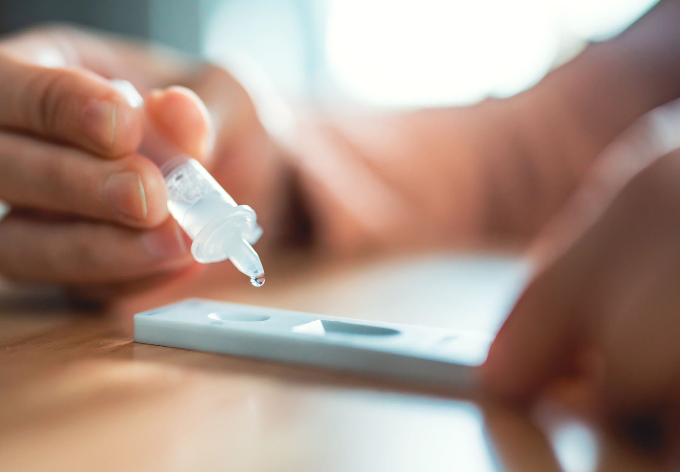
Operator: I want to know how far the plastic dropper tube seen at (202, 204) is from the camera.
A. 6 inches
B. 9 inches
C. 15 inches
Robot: A. 6 inches
